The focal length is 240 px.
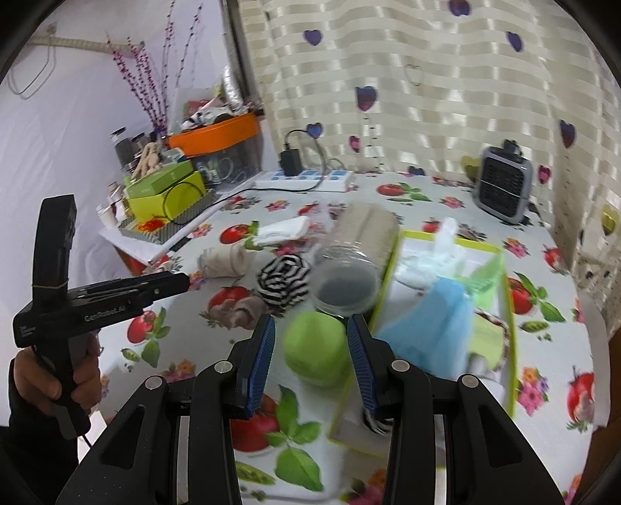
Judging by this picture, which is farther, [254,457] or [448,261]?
[448,261]

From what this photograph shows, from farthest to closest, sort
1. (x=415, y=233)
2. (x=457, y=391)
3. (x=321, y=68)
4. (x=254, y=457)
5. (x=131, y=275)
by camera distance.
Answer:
(x=131, y=275) > (x=321, y=68) > (x=415, y=233) > (x=254, y=457) > (x=457, y=391)

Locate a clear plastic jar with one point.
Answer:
[349, 268]

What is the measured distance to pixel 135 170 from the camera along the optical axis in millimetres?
729

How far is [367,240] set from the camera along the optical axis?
27.1 centimetres

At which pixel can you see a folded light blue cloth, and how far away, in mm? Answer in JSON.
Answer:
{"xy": [427, 330], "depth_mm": 166}

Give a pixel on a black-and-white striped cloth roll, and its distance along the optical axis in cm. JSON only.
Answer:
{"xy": [283, 282], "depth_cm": 30.2}

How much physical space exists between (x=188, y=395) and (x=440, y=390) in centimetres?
8.9

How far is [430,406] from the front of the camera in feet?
0.182

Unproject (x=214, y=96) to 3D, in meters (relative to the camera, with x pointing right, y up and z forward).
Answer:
(-0.291, 0.501, 0.563)

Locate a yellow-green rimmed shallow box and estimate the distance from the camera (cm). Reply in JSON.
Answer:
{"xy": [509, 307], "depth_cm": 19.2}

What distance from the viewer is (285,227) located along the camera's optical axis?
359 millimetres

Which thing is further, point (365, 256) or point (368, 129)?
point (368, 129)

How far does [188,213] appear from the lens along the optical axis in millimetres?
561

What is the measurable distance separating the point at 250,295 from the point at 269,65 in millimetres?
614

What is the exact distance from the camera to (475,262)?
0.930 feet

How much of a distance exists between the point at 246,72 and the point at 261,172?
368 mm

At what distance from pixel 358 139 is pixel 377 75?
0.619 feet

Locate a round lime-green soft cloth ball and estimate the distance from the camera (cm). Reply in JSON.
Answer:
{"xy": [316, 356], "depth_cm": 17.5}

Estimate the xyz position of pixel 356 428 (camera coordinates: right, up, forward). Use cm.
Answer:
(4.1, -14.5, 16.7)

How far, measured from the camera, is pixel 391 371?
7.4 centimetres

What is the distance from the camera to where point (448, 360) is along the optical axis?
0.483 ft
